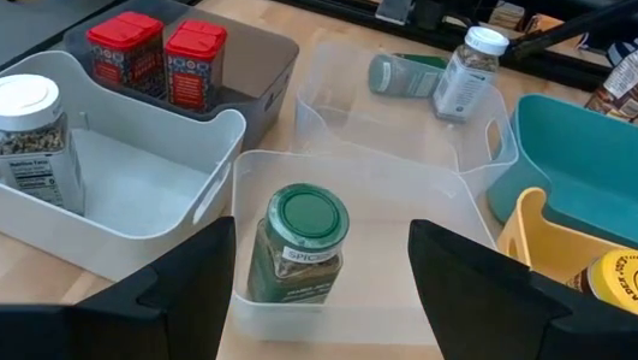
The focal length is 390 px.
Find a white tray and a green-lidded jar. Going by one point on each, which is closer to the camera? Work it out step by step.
White tray: pixel (148, 208), depth ≈ 32.5 cm
Green-lidded jar: pixel (304, 243), depth ≈ 19.4 cm
Depths: 19.4 < 32.5
Closer: green-lidded jar
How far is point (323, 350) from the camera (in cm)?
26.7
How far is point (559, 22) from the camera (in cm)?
81.6
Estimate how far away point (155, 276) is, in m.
0.070
